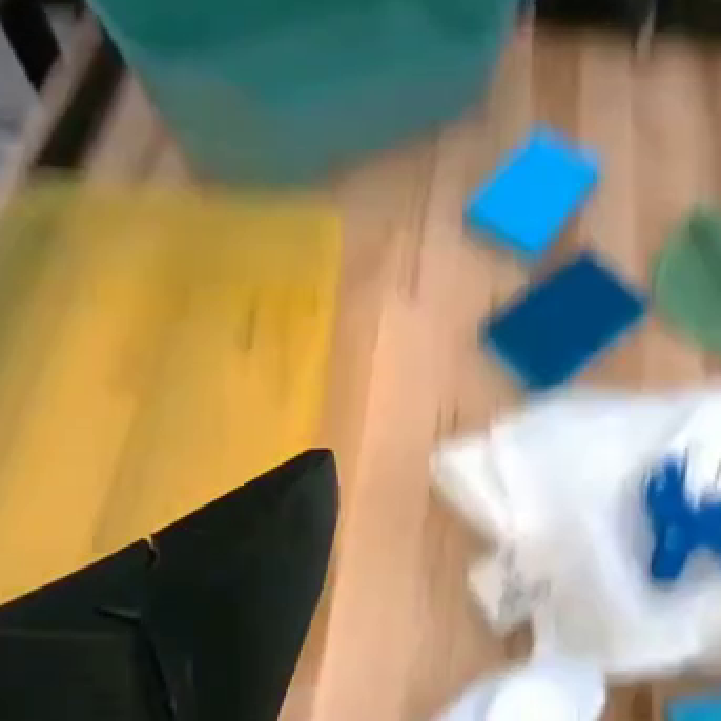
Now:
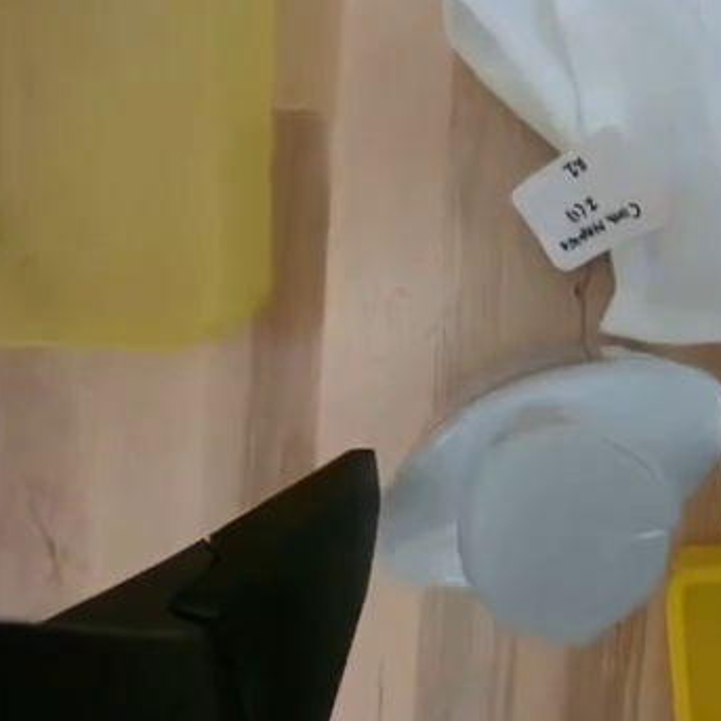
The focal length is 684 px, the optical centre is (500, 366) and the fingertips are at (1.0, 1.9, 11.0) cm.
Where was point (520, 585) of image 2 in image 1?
out of view
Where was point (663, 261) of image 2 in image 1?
[566, 623]
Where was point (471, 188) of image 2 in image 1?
[436, 570]
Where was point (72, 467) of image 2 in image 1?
out of view
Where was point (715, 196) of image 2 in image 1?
[596, 580]
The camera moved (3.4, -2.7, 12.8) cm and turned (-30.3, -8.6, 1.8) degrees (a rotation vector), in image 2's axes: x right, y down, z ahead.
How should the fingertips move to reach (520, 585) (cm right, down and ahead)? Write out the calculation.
In image 1: out of view, so can't triangulate
Estimated depth ≈ 9.8 cm
Right of the camera = (x - centre x) × depth / focal length = (520 - 500) × 9.8 / 684 = 0.3 cm
Down from the camera = (y - centre y) × depth / focal length = (585 - 366) × 9.8 / 684 = 3.1 cm
Offset = (right, down, depth) - fingertips = (0.3, 3.1, 9.8) - (1.0, 1.9, 11.0) = (-0.7, 1.2, -1.2) cm
Would the fingertips close on that exact spot? yes
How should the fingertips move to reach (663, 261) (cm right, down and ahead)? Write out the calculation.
In image 1: (566, 623)
Lens distortion: small, but the parallax is too slight for a reliable depth
Estimated depth ≈ 22.1 cm
Right of the camera = (x - centre x) × depth / focal length = (663 - 500) × 22.1 / 684 = 5.3 cm
Down from the camera = (y - centre y) × depth / focal length = (261 - 366) × 22.1 / 684 = -3.4 cm
Offset = (right, down, depth) - fingertips = (5.3, -3.4, 22.1) - (1.0, 1.9, 11.0) = (4.3, -5.3, 11.1) cm
Would the fingertips close on that exact spot? no
